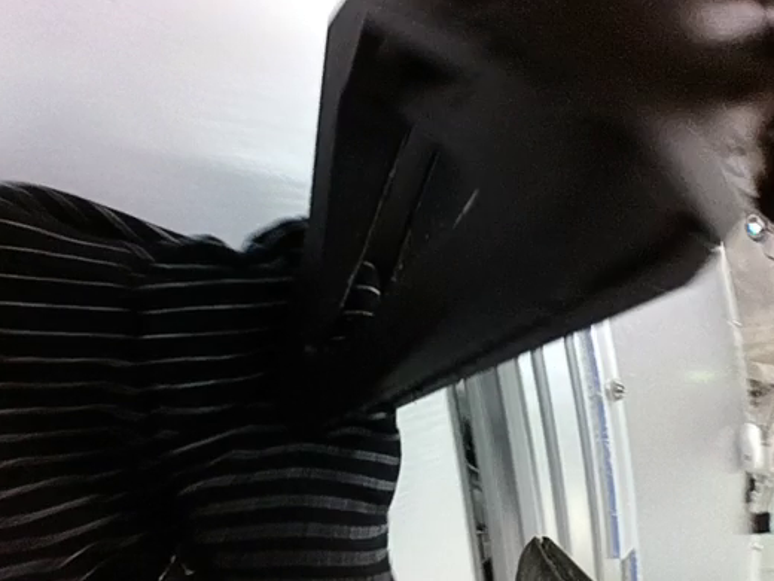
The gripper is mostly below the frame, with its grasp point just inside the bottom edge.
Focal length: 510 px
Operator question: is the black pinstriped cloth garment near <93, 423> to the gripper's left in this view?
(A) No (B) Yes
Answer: B
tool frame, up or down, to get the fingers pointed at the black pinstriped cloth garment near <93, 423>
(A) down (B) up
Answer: B
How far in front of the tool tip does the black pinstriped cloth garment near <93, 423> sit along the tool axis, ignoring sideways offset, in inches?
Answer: 0.5 inches
